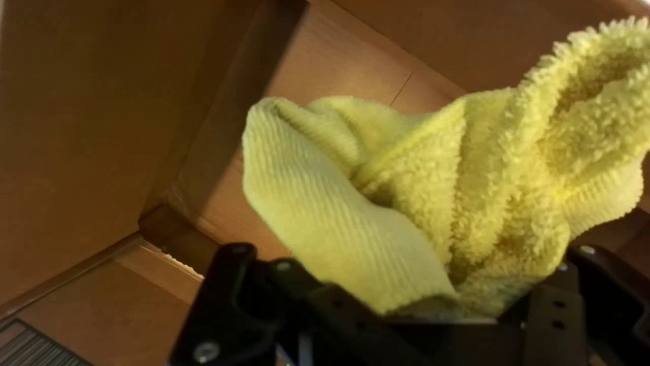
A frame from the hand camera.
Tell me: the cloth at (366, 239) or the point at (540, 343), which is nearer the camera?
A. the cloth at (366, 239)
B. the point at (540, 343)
B
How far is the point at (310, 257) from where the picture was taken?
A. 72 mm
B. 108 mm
B
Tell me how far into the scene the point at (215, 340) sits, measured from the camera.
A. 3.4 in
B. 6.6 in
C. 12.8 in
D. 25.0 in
A
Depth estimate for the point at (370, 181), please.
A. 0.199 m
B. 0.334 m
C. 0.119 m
C
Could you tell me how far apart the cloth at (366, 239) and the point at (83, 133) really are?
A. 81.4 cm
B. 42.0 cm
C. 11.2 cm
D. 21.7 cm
D
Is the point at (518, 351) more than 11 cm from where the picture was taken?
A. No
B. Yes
A
